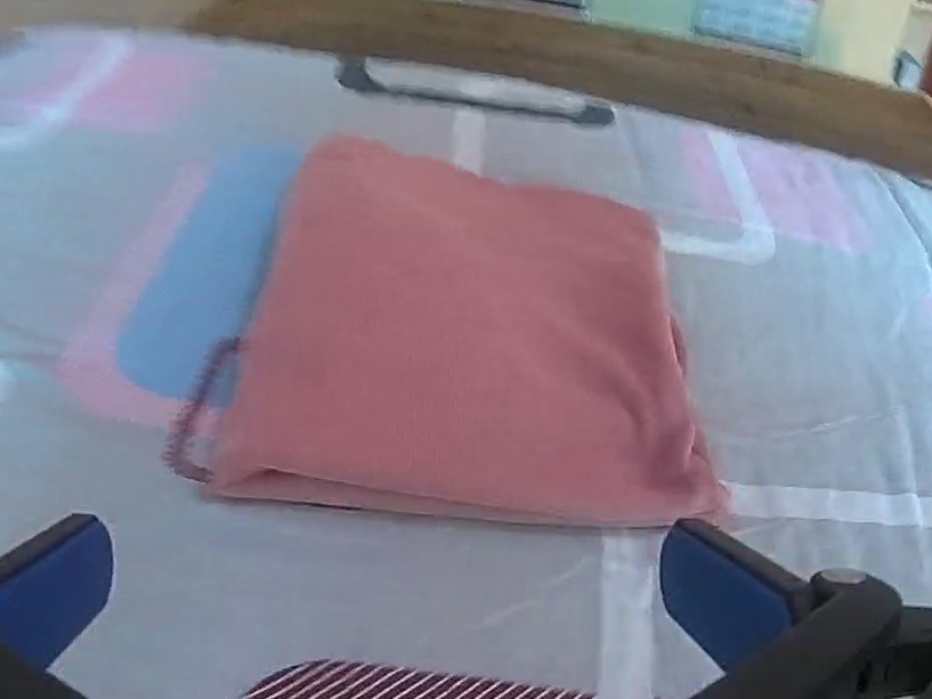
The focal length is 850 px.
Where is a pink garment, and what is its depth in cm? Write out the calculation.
Position in the image: (456, 344)
Opposite edges: (256, 314), (681, 352)
Size in the image = sqrt((681 - 256)^2 + (352 - 314)^2) = 427 px
Real size: about 22.9 cm
Depth = focal length * real size / size in the image = 850 * 22.9 / 427 = 45.6 cm
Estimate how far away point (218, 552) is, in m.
0.36
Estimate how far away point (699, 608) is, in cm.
11.9
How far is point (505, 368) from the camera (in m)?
0.43
